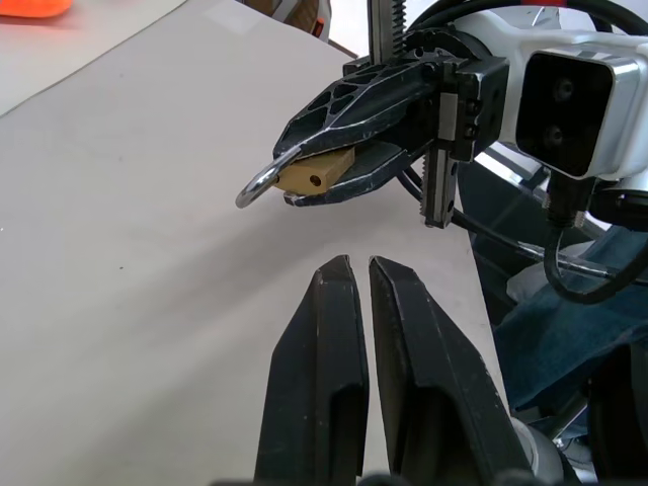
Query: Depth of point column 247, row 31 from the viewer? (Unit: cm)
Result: 52.9 cm.
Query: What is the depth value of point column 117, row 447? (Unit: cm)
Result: 16.8 cm.
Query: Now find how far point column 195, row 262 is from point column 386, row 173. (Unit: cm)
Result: 15.3 cm.
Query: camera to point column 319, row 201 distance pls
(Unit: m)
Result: 0.131 m.
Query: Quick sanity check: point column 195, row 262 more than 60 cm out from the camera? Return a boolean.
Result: False
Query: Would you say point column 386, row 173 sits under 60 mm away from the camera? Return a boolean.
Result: False
